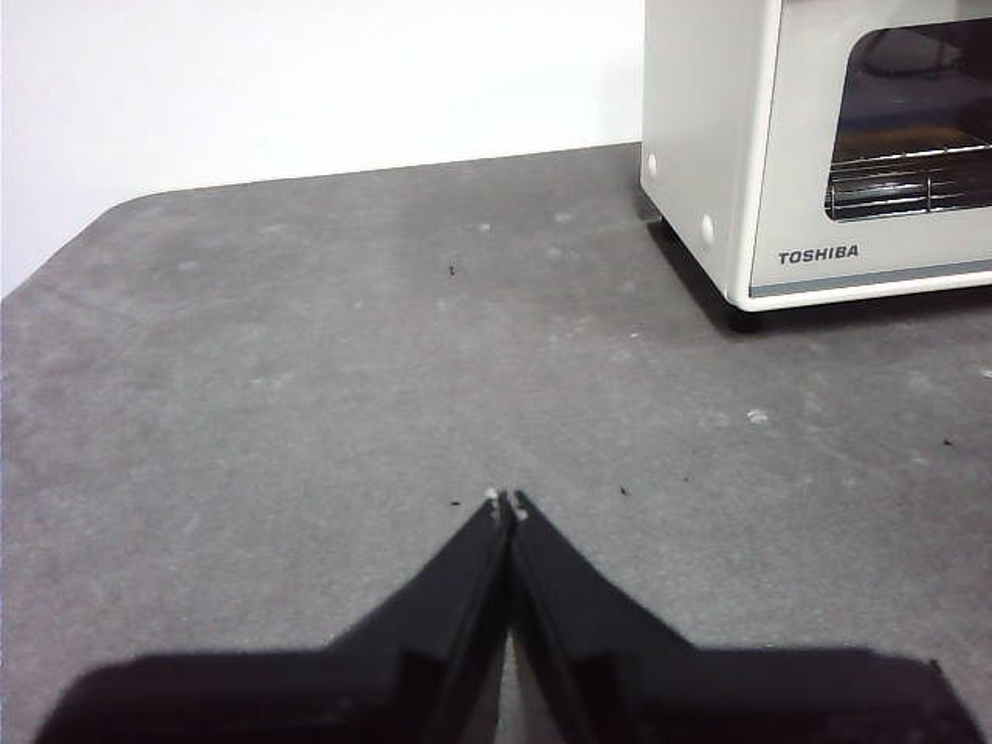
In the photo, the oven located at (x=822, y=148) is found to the right of the gripper.
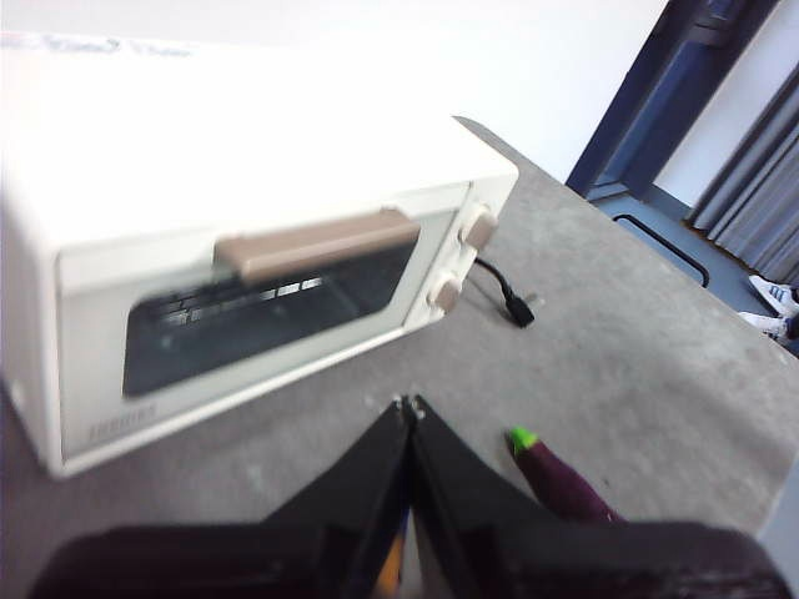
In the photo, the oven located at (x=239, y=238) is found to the left of the gripper.
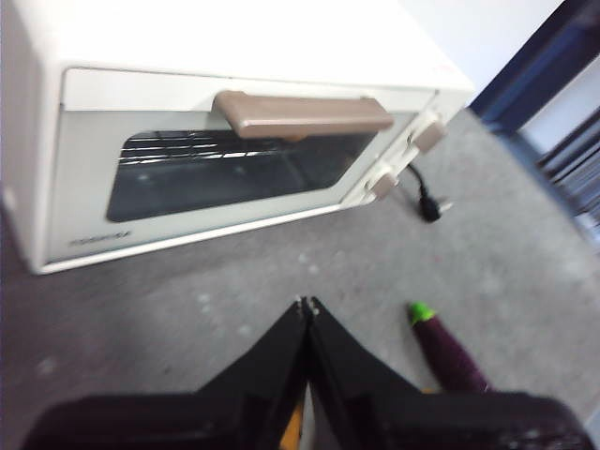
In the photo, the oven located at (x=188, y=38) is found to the left of the gripper.
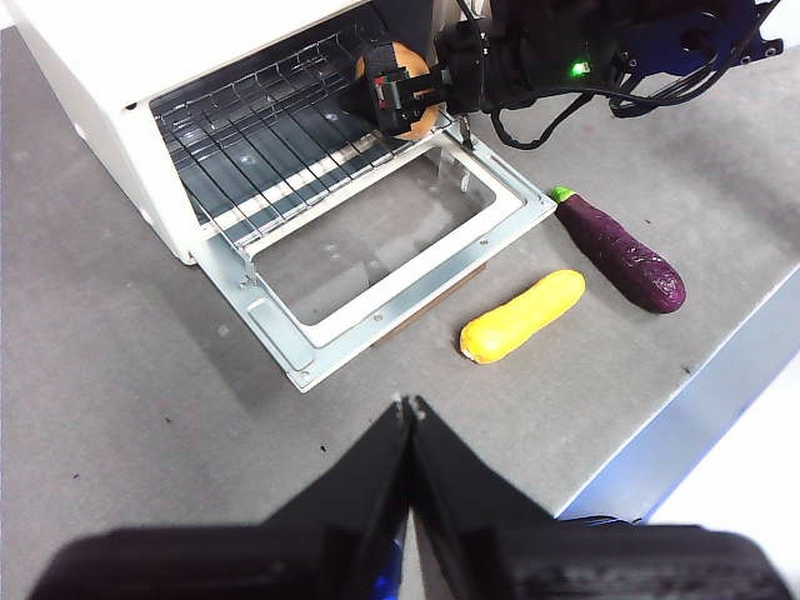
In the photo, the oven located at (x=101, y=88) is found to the left of the gripper.
